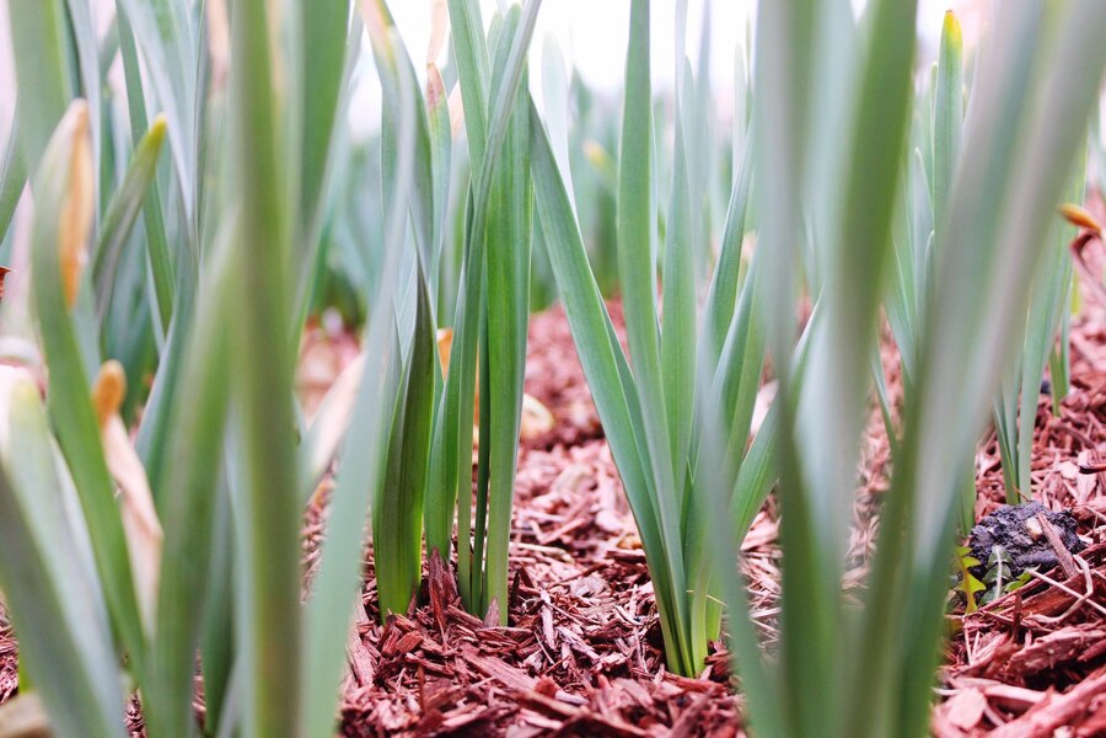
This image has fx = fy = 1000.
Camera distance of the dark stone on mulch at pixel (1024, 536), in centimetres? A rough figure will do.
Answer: 51
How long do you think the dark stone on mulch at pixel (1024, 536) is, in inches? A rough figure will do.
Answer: 2
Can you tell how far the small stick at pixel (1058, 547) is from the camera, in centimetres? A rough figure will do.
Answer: 49
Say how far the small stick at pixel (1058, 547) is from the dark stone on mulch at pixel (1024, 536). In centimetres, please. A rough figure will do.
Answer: 2
